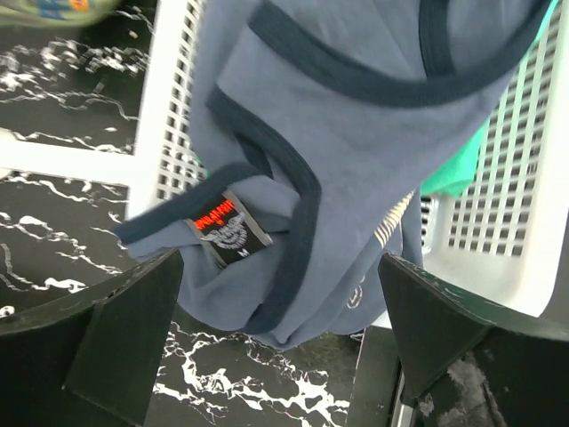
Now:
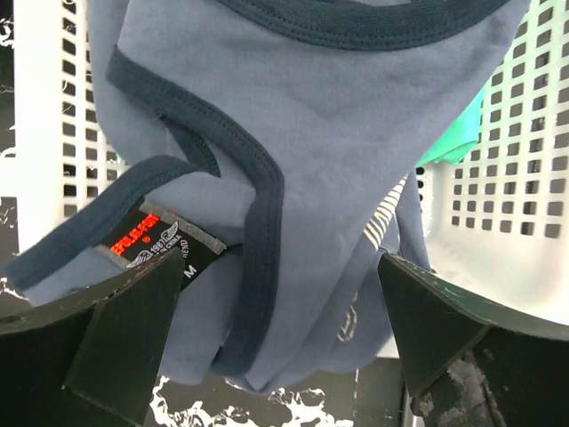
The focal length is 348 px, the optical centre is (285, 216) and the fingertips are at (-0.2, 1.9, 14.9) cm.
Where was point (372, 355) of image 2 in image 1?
[370, 323]
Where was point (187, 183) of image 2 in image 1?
[255, 182]
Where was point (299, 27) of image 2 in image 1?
[344, 86]
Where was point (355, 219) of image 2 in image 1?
[369, 221]
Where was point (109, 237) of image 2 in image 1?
[196, 214]
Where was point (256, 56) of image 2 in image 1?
[312, 101]
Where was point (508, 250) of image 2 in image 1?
[487, 264]
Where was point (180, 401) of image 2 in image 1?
[207, 366]
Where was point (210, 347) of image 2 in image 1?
[253, 302]
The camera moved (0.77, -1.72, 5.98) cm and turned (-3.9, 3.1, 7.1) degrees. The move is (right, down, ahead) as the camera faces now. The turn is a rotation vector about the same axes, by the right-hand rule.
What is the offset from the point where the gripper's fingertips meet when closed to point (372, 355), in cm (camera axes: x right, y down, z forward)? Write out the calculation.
Match in image 1: (370, 323)
Lens distortion: small
Corrected for the turn = (370, 323) rotated by (3.9, -3.1, -7.1) degrees = (360, 287)
Shift in y = 287 - 355 = -68 px
Pixels from centre = 287 - 216 = 71 px
Depth = (focal length * move down - pixels from centre * move ahead) / shift = (348 * (-1.72) - 71 * 5.98) / (-68) = (-598.56 - 424.58) / (-68) = -1023.14 / (-68) = 15.0 cm
Right of the camera = (x - centre x) * depth / focal length = (372 - 285) * 15.0 / 348 = 3.8 cm
Down from the camera = (y - centre y) * depth / focal length = (355 - 216) * 15.0 / 348 = 6.0 cm
Offset = (right, down, depth) - fingertips = (3.8, 6.0, 15.0) - (-0.2, 1.9, 14.9) = (4.0, 4.1, 0.1) cm
Is that point where the fingertips would close? no
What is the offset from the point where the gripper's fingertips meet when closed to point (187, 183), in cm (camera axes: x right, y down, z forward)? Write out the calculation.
Match in image 1: (255, 182)
Lens distortion: small
Corrected for the turn = (255, 182) rotated by (3.9, -3.1, -7.1) degrees = (230, 163)
Shift in x = 230 - 187 = 43 px
Pixels from centre = 230 - 285 = -55 px
Depth = (focal length * move right - pixels from centre * move ahead) / shift = (348 * 0.77 - (-55) * 5.98) / 43 = (267.96 - (-328.9)) / 43 = 596.86 / 43 = 13.9 cm
Right of the camera = (x - centre x) * depth / focal length = (187 - 285) * 13.9 / 348 = -3.9 cm
Down from the camera = (y - centre y) * depth / focal length = (183 - 216) * 13.9 / 348 = -1.3 cm
Offset = (right, down, depth) - fingertips = (-3.9, -1.3, 13.9) - (-0.2, 1.9, 14.9) = (-3.7, -3.2, -1.0) cm
Is that point where the fingertips would close? no
